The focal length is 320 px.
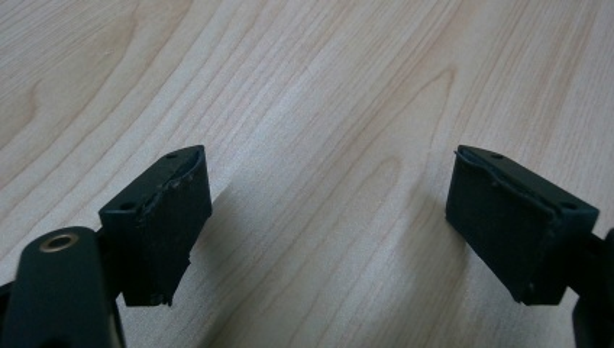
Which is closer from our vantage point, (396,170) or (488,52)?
(396,170)

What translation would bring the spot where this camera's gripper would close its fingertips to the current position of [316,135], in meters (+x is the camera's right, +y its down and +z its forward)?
(-0.006, -0.016, 0.006)

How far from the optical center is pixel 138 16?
140 millimetres

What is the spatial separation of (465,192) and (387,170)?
0.097ft

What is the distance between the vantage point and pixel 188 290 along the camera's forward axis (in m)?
0.096

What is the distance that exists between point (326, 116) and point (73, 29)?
0.119 metres

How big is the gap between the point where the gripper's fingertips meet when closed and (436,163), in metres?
0.037

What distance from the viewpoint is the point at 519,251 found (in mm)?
72

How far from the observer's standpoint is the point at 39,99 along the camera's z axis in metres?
0.123

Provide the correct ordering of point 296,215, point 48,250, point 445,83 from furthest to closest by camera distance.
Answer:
point 445,83 → point 296,215 → point 48,250

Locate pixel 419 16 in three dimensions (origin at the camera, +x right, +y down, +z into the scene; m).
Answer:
(0.051, -0.071, 0.141)

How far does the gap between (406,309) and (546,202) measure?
0.050 metres

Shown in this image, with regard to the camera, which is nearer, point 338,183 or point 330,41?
point 338,183

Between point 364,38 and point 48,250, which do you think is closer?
point 48,250

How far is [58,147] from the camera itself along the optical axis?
11.5cm

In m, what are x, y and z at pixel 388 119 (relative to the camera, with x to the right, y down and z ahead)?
(0.031, -0.021, 0.120)

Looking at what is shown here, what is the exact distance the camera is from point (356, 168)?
11.2 cm

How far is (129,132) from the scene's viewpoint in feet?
0.386

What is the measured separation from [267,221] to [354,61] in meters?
0.075

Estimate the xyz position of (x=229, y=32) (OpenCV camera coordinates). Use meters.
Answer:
(-0.034, -0.062, 0.137)

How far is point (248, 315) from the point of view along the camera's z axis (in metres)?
0.094

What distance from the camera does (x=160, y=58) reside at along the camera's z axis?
0.430 feet

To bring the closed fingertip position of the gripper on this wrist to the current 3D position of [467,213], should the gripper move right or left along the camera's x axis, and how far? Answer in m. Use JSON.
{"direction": "right", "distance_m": 0.035}

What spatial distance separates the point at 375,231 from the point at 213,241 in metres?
0.053

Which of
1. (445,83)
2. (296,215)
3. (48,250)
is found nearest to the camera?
(48,250)

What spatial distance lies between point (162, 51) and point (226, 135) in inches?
2.01

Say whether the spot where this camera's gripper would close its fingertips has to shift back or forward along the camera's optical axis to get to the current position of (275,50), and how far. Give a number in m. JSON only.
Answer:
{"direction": "forward", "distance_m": 0.021}
